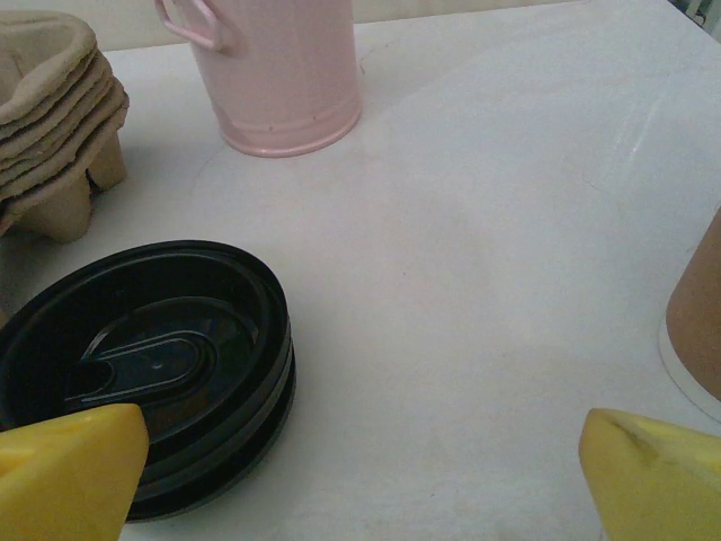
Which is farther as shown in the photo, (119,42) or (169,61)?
(119,42)

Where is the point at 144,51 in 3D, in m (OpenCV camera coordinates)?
(-0.178, -0.183, 0.366)

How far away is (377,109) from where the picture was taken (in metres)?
0.282

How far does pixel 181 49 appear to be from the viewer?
1.187 ft

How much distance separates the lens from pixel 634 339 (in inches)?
6.58

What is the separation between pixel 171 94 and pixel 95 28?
0.528 ft

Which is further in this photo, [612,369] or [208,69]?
[208,69]

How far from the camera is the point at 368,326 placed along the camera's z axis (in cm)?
18.1

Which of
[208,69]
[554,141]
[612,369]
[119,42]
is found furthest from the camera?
[119,42]

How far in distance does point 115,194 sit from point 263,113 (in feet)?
0.319

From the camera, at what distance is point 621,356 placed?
0.163 m

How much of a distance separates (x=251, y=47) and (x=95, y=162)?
0.103 meters

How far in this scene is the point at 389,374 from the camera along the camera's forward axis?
167 millimetres

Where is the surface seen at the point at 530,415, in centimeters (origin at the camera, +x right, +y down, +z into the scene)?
(6.0, 5.0, 15.3)

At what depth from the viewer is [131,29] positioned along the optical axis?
0.398 meters

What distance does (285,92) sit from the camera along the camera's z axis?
0.749 feet

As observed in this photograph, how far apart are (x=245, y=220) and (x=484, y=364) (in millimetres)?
137

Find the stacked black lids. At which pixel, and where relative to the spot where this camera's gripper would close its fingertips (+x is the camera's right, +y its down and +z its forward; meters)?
(159, 361), offset (-0.068, -0.003, 0.053)
